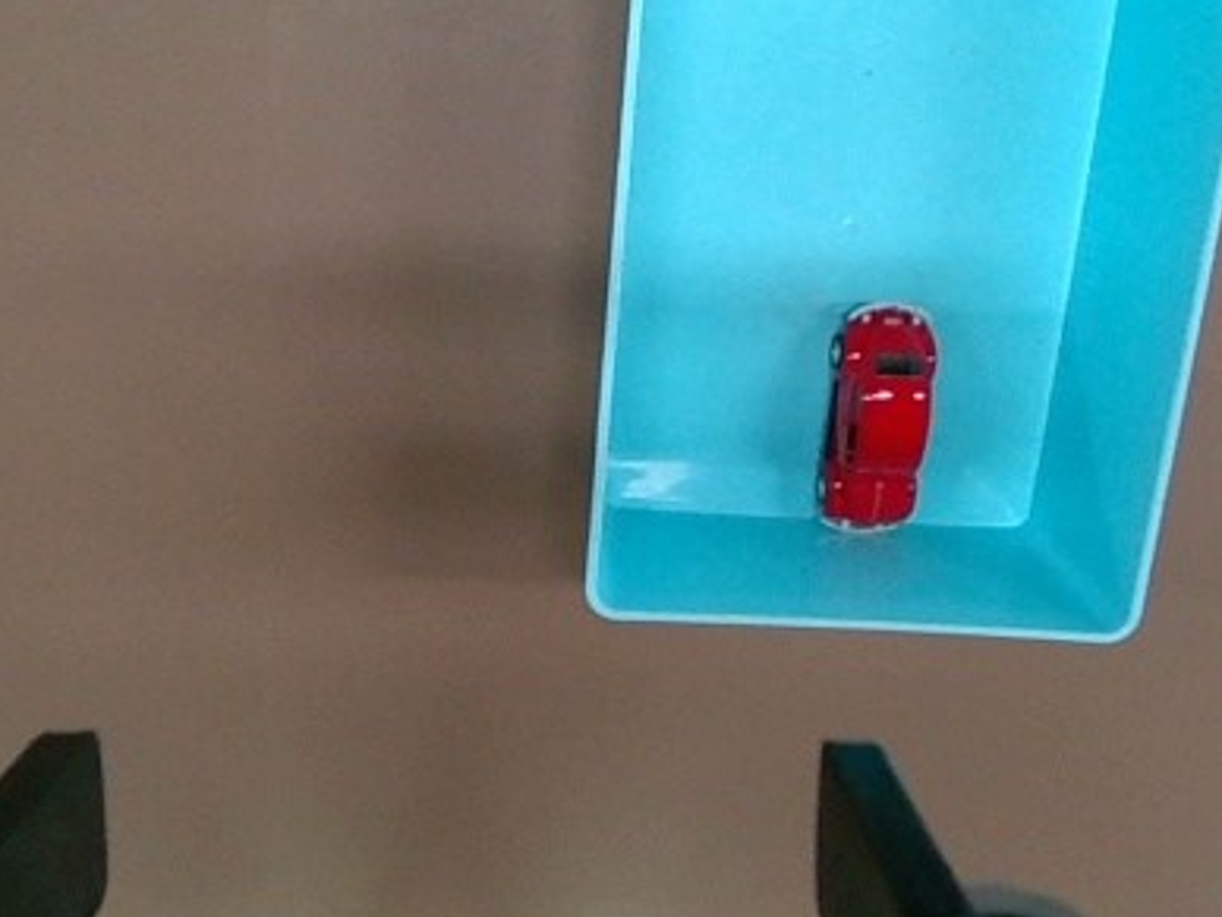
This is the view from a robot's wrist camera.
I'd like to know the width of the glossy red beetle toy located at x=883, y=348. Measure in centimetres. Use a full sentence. From the image, the width of the glossy red beetle toy located at x=883, y=348 is estimated at 4.5 centimetres.
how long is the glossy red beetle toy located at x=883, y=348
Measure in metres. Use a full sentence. The real-world length of the glossy red beetle toy located at x=883, y=348 comes to approximately 0.106 metres.
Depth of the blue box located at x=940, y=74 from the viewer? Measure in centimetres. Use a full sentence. The blue box located at x=940, y=74 lies at roughly 56.6 centimetres from the camera.
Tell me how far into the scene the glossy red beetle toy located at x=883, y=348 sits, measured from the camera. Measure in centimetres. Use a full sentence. The glossy red beetle toy located at x=883, y=348 lies at roughly 56.2 centimetres from the camera.
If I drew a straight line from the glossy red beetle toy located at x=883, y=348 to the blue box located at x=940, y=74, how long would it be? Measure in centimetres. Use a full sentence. The glossy red beetle toy located at x=883, y=348 and the blue box located at x=940, y=74 are 13.1 centimetres apart.
